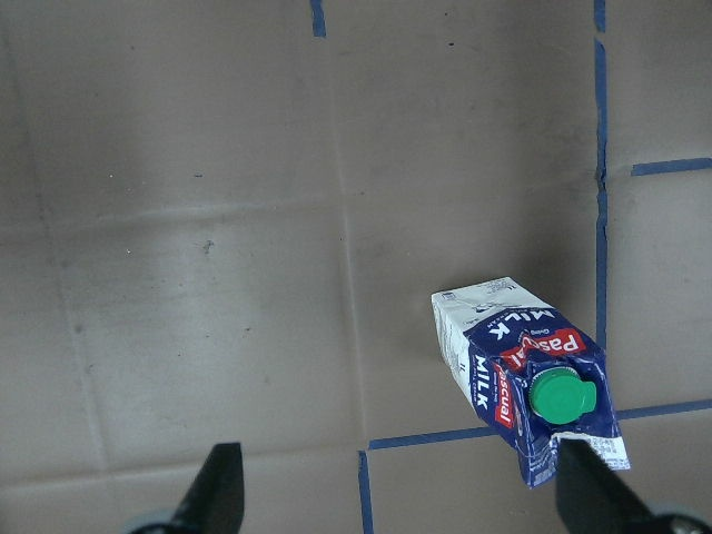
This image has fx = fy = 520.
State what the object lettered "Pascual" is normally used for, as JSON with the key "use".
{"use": "holding and pouring milk"}
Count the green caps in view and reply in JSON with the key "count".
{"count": 1}
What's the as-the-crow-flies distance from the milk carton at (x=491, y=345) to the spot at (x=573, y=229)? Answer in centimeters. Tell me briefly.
The distance is about 19.2cm.
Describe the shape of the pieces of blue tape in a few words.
Long, narrow straight strips
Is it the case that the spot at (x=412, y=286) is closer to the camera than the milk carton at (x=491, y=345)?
no
